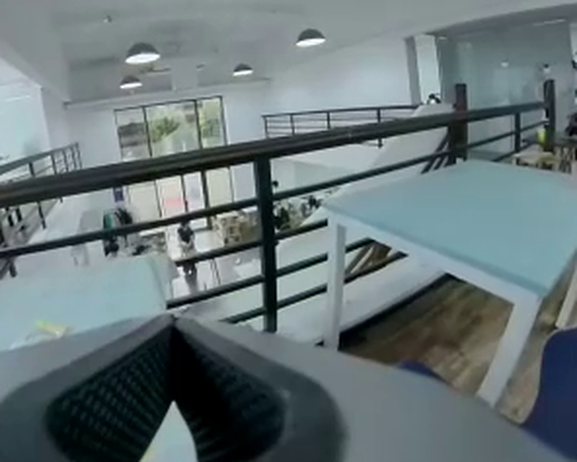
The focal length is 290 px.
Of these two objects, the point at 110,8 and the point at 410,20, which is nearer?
the point at 110,8

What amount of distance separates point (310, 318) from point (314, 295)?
0.11 m

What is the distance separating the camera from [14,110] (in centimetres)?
295.0

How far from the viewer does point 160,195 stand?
6.90 metres

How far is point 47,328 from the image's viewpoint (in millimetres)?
457

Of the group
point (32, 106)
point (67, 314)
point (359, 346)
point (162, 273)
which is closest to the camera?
point (67, 314)

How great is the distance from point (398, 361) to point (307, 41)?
4812 millimetres

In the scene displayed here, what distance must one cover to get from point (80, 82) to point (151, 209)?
3.55m

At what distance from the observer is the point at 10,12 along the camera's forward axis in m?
1.43

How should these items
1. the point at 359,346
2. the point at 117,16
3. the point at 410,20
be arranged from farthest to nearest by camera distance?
the point at 410,20 → the point at 117,16 → the point at 359,346

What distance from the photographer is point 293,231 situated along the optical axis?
4.304 ft

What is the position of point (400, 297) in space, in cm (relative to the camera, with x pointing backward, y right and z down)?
(-171.9, 62.6, 36.8)

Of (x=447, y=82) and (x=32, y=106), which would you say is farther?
(x=447, y=82)

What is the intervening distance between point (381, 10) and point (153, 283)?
5.73m

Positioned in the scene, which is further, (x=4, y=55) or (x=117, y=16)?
(x=117, y=16)

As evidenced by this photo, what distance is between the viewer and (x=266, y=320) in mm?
1370

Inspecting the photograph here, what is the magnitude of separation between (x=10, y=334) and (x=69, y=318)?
12.9 cm

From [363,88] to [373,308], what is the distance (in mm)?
5058

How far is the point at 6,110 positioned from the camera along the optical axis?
2867 mm

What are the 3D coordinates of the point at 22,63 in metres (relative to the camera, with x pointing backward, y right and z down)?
(-1.946, -2.752, -1.789)

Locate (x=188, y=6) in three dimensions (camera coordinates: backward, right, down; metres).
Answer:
(-4.050, -1.502, -3.935)

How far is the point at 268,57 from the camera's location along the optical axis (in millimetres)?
6315

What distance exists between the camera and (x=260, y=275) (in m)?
1.30
